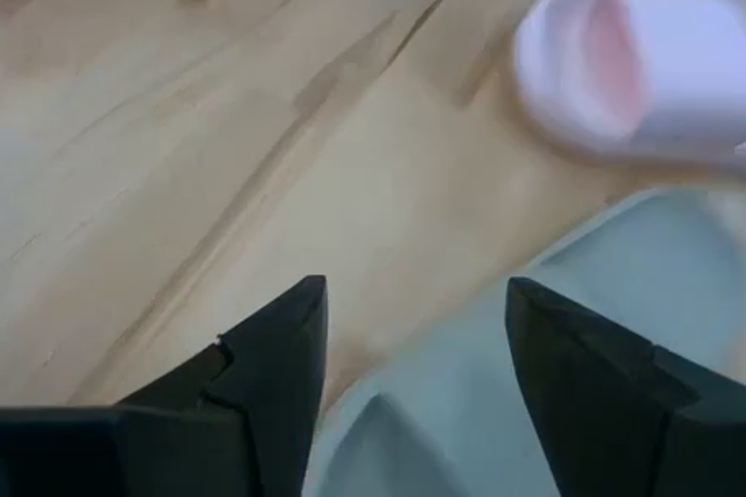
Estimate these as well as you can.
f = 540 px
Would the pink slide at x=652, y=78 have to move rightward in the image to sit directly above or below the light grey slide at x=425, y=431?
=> no
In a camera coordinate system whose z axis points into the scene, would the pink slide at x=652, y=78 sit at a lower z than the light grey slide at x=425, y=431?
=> no
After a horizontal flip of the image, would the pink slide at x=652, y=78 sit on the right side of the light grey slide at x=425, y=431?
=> no
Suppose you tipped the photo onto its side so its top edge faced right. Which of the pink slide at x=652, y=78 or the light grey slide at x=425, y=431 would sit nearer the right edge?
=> the pink slide
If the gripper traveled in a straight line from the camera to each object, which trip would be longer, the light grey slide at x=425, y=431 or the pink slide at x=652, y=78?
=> the pink slide
